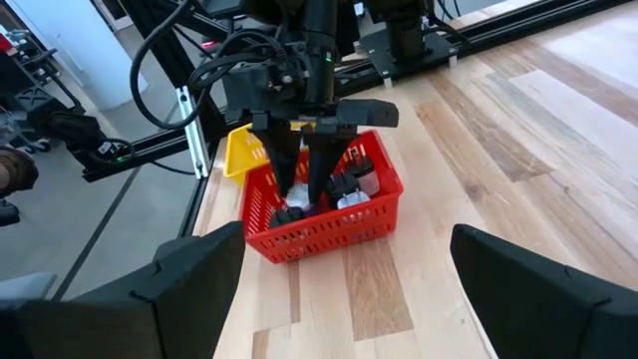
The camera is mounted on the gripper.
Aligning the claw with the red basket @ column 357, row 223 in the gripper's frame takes 2 cm right and 8 cm down.
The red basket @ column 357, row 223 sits 29 cm from the camera.
